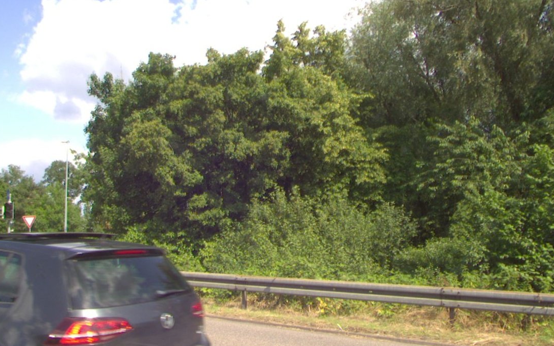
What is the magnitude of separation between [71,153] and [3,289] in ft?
142

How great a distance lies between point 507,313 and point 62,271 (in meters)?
6.95

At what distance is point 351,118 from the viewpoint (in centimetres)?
2398

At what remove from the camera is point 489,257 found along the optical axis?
11.5 m

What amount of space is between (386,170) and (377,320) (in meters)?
16.6

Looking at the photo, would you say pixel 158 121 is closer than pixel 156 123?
No

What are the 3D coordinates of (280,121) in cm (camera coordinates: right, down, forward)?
(8, -208, 2161)

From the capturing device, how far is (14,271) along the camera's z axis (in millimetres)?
3207

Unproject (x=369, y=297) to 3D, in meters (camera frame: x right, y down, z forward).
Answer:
(1.60, 2.10, 8.83)

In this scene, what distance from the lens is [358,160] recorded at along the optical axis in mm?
24498

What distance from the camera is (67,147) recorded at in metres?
35.5

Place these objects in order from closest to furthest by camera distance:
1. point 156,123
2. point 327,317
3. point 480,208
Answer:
1. point 327,317
2. point 480,208
3. point 156,123

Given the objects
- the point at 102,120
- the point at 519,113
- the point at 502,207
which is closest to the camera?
the point at 502,207

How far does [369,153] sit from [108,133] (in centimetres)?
1543

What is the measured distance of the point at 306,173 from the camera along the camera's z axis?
25.7 metres

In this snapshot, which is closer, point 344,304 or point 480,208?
point 344,304

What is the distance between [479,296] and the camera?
8065 millimetres

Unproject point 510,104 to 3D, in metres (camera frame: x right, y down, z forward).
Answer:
(10.11, -2.80, 23.83)

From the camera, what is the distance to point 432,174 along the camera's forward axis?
25.6 m

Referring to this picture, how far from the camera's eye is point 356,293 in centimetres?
901

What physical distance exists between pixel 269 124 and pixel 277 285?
51.5 ft

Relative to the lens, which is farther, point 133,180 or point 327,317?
point 133,180

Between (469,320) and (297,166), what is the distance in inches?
656
